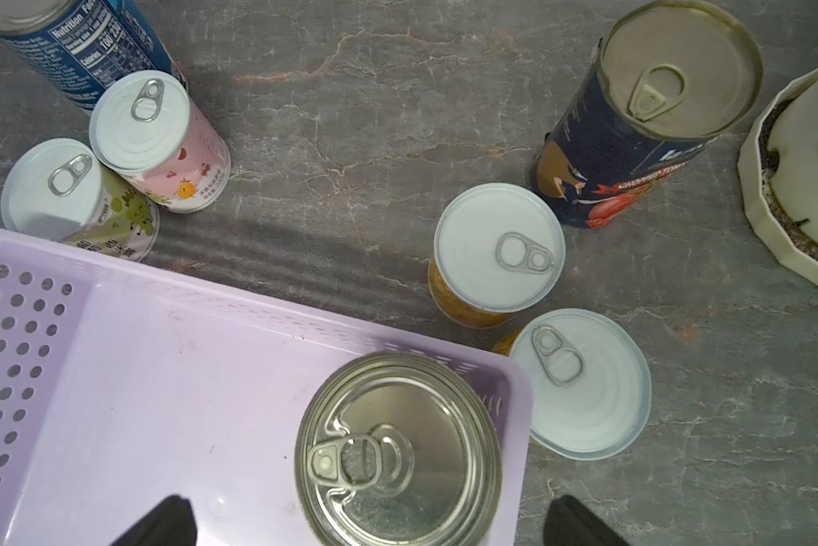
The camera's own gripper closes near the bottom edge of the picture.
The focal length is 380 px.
To line the gripper up with the blue can located at <75, 27> in its own frame, it must move 129 mm up.
The side offset from the fingertips to the silver-topped can located at <398, 447> works out to 13 mm to the right.
The lateral move that lines the hand up with the blue can located at <75, 27> is 180 mm to the left.
The forward distance from the fingertips along the gripper's pointing direction to the blue can located at <75, 27> is 213 mm.
In the gripper's forward direction, the gap from the tips to the silver-topped can located at <398, 447> measures 54 mm.
